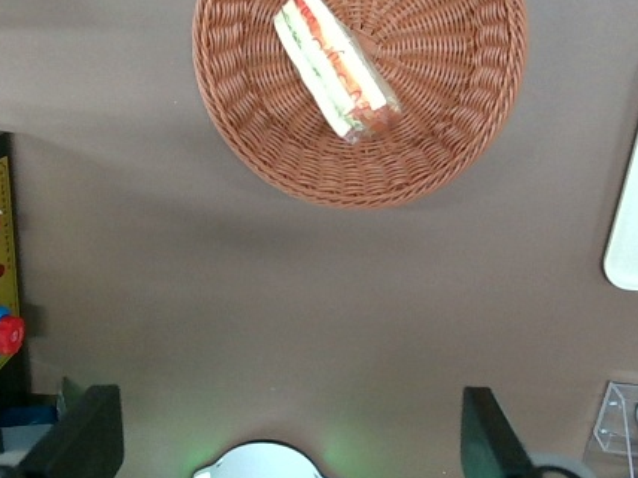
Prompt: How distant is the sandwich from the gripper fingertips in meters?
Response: 0.352 meters

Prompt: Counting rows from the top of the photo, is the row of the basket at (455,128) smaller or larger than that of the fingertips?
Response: smaller

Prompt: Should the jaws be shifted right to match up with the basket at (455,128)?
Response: yes

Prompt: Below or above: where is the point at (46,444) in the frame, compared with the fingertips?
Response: below

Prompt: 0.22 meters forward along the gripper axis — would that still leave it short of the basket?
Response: yes

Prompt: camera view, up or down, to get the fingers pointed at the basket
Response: up

